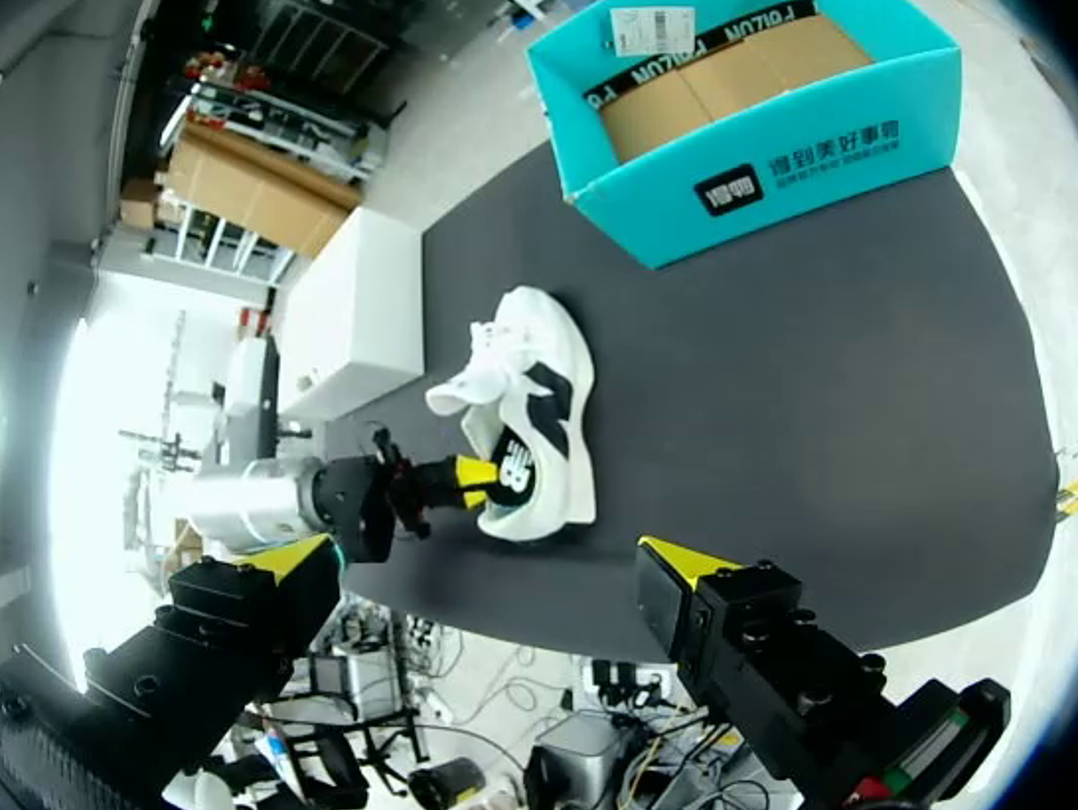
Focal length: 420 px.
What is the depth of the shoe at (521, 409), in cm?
45.7
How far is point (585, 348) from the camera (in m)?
0.457
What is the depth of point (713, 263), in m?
0.364
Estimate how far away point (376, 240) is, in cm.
68.3
